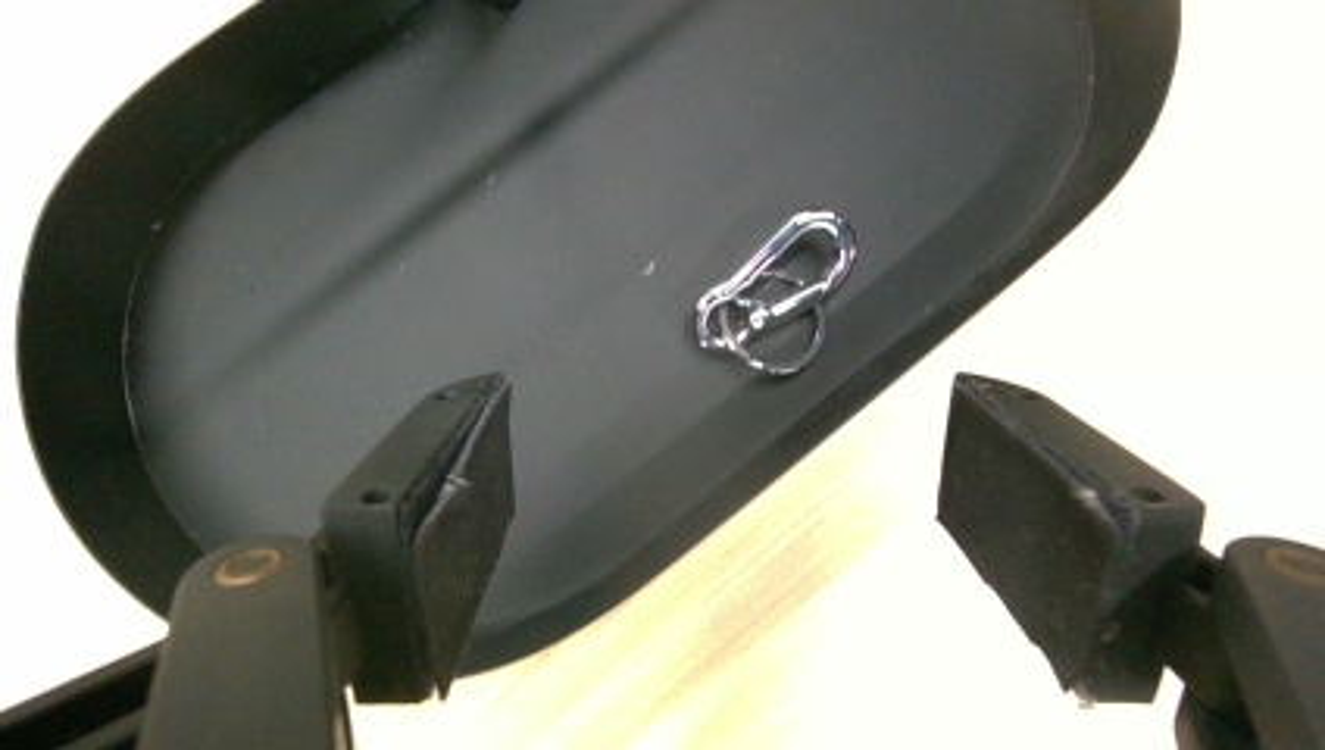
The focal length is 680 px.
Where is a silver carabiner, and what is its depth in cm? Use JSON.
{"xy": [729, 301], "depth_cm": 18.3}
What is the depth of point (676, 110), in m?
0.186
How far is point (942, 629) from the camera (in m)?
0.184
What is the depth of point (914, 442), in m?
0.187
